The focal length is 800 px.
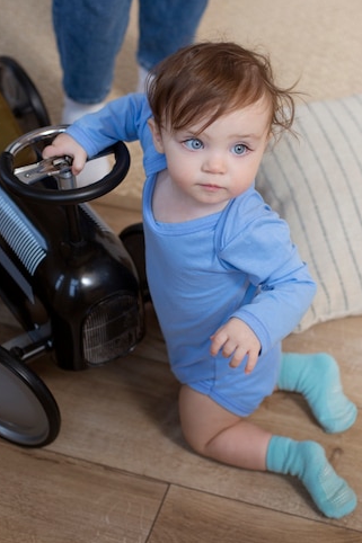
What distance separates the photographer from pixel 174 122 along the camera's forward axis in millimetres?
695

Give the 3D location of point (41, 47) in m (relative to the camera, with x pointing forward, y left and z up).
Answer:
(1.58, 0.28, 0.44)

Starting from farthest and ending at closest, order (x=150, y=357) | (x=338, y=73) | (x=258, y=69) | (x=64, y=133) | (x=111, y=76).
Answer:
(x=338, y=73)
(x=111, y=76)
(x=150, y=357)
(x=64, y=133)
(x=258, y=69)

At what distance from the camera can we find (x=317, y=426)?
99 centimetres

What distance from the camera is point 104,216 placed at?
1.25 metres

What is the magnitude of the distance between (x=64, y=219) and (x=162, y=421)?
0.28m

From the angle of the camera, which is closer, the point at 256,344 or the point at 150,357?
the point at 256,344

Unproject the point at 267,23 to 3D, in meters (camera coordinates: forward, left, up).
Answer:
(1.67, -0.18, 0.52)

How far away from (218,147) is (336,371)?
1.40 ft

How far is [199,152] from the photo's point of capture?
707mm

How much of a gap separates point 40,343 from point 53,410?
94 mm

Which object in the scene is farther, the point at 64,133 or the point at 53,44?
the point at 53,44

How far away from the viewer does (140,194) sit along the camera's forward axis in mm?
1293

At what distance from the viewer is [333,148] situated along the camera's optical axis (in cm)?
111

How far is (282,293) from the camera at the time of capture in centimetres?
74

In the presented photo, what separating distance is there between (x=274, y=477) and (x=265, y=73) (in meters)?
0.48

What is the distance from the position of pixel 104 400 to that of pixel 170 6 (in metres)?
0.66

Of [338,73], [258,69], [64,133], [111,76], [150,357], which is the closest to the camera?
[258,69]

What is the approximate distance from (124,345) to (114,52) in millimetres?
524

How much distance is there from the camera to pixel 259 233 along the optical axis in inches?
29.3

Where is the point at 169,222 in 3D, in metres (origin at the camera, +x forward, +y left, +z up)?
(0.78, 0.01, 0.05)

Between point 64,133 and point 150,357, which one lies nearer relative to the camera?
point 64,133

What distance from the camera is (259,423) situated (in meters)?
1.00
